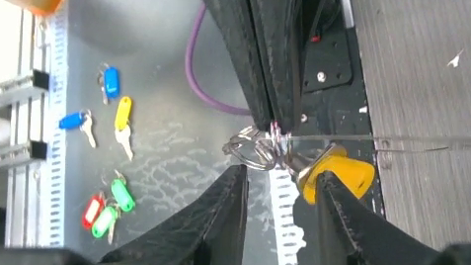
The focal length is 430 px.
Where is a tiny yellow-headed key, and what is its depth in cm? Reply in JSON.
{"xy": [122, 111], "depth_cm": 60.7}
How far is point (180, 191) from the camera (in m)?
0.55
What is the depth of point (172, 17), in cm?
61.6
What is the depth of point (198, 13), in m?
0.60
